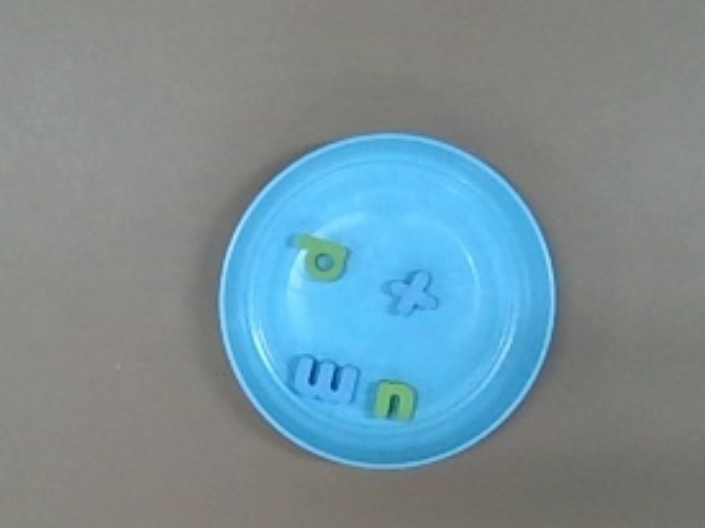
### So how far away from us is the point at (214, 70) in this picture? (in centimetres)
approx. 60.8 centimeters

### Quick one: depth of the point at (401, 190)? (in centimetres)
approx. 61.3 centimeters

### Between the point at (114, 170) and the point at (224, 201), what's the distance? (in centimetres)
approx. 7.0 centimeters

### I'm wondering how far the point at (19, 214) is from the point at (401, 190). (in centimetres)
approx. 23.4 centimeters

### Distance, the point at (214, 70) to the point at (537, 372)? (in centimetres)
approx. 26.5 centimeters

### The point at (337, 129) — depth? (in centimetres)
approx. 61.5 centimeters

